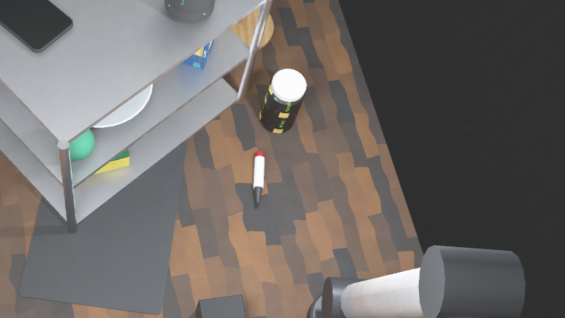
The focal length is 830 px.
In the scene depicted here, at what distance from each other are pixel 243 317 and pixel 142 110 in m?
0.364

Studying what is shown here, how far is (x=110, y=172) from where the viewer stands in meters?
1.420

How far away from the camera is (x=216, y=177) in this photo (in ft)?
4.808

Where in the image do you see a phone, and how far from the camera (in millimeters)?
[20, 11], 1169 millimeters

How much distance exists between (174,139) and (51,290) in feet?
1.107

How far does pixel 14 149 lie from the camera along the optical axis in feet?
4.612

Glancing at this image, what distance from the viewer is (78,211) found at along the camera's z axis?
4.521 ft

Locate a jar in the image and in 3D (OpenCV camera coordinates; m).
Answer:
(283, 101), at (0.001, -0.099, 1.427)

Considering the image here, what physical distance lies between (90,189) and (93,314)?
21.4cm

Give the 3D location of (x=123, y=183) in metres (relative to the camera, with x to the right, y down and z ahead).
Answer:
(-0.273, 0.043, 1.415)

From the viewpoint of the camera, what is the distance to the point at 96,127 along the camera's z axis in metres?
1.286

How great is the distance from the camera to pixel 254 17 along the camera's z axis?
161.7cm

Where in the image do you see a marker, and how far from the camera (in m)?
(259, 175), 1.462 m

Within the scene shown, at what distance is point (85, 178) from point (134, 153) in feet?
0.674

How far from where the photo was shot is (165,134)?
4.829 feet

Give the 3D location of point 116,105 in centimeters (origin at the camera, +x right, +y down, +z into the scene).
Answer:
(-22.9, -7.4, 114.0)

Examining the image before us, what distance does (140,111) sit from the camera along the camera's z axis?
1313 mm
